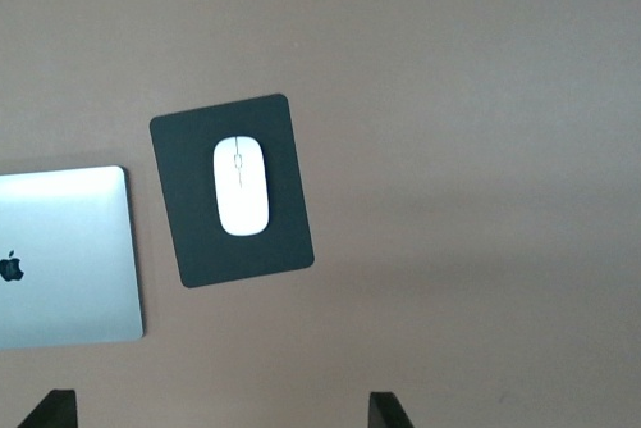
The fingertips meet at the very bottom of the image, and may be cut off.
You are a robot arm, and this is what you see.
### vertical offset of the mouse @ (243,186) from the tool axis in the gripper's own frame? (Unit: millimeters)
76 up

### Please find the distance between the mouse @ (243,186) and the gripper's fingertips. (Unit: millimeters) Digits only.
419

